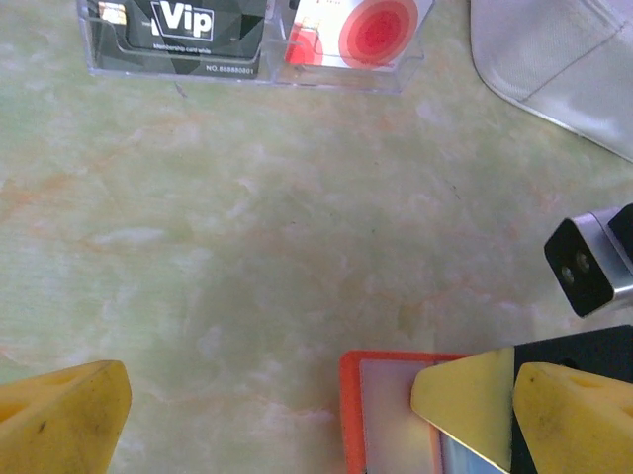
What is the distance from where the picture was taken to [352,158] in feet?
0.811

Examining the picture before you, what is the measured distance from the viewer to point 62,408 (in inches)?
2.85

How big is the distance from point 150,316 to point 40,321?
4.2cm

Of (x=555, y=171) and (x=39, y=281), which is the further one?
(x=555, y=171)

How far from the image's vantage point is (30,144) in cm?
17.7

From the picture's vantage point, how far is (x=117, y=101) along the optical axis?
7.85 inches

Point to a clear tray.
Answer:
(247,77)

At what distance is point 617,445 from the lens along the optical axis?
6.3cm

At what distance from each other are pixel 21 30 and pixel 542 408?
10.39 inches

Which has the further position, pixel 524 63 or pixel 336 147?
pixel 524 63

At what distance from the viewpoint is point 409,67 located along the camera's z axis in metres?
0.295

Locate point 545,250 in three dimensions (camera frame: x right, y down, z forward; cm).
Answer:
(11.9, 0.7, 20.1)

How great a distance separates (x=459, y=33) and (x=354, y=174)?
0.632 ft

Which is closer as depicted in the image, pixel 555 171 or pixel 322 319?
pixel 322 319

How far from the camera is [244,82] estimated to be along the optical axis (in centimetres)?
23.3

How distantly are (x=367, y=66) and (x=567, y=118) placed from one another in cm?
19.2

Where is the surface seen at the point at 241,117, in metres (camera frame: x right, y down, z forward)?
(-0.043, -0.070, 0.225)

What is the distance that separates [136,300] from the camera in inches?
6.88
